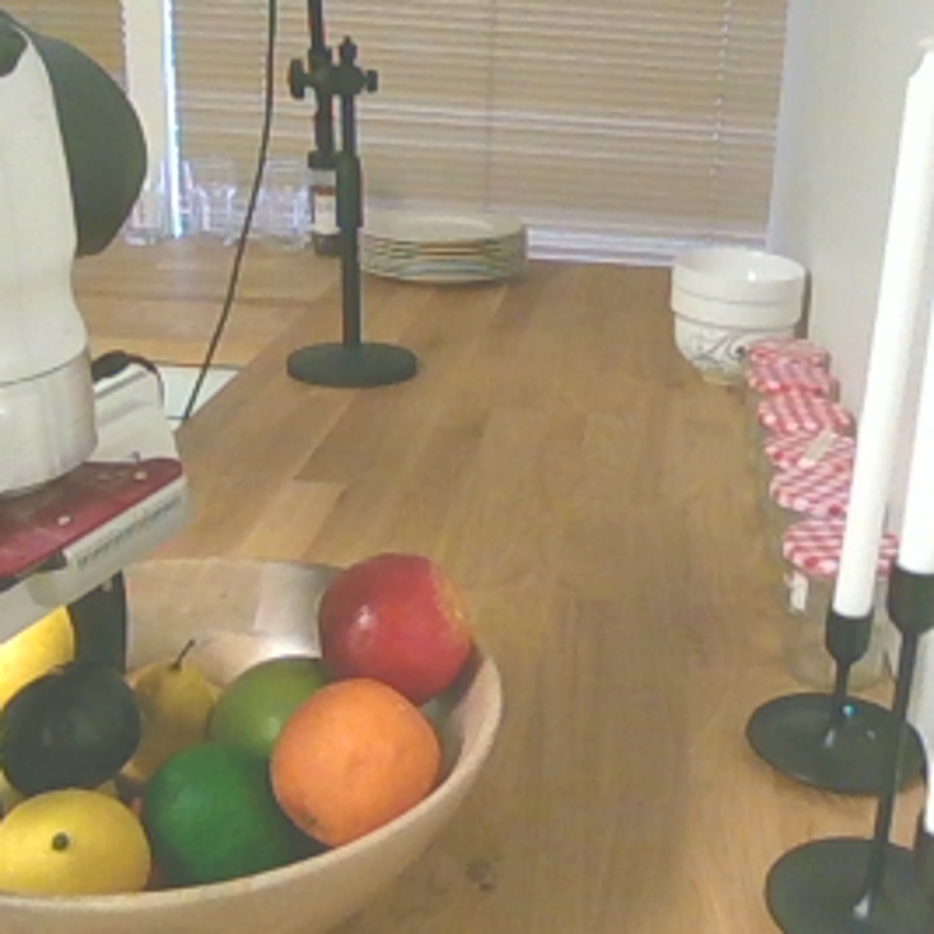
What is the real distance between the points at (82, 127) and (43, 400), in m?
0.142
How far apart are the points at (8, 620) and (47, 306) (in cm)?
14.2
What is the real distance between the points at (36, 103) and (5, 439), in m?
0.128
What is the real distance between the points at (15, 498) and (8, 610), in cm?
5.5
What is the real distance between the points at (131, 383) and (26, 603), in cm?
11.3
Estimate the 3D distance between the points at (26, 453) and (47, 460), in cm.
1.1
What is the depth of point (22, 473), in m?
0.541
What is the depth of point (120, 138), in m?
0.621
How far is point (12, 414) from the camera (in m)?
0.530
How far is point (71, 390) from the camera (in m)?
0.551
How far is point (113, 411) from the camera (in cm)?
61.7
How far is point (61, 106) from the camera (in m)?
0.606
